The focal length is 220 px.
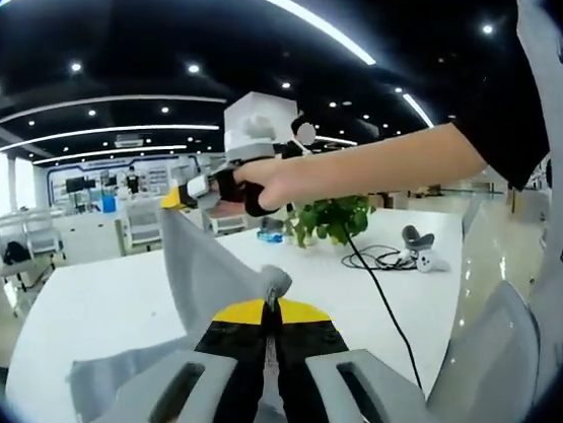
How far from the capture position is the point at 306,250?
95.9cm

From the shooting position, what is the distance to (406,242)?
800 mm

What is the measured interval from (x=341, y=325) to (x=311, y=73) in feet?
12.575

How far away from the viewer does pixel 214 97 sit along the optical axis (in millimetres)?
3630

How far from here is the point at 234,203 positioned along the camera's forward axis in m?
0.287

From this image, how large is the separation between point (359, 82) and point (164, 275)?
4.258m

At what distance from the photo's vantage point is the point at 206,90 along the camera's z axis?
130.96 inches

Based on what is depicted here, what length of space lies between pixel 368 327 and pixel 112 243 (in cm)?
272.2

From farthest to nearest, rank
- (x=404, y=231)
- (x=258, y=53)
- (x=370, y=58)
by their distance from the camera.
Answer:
(x=258, y=53) > (x=370, y=58) > (x=404, y=231)

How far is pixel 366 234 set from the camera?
110.6cm

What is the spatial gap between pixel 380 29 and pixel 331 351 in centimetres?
343.2

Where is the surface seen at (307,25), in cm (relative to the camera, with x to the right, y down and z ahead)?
(35.4, -240.6, 200.7)

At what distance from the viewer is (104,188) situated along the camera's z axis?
168.34 inches

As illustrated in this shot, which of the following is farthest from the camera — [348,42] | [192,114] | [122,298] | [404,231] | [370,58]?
[192,114]

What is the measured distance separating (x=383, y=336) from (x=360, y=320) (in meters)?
0.080

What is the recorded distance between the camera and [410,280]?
57.8 cm

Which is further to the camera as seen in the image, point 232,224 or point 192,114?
point 192,114

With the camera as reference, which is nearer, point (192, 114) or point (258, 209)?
point (258, 209)

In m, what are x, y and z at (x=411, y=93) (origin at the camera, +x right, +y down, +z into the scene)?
(2.853, -2.524, 3.537)

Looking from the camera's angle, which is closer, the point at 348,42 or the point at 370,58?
the point at 348,42

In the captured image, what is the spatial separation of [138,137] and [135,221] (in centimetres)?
424.6

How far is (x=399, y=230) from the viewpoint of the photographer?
1117 mm

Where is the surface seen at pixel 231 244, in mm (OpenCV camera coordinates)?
(-254, 172, 1072)
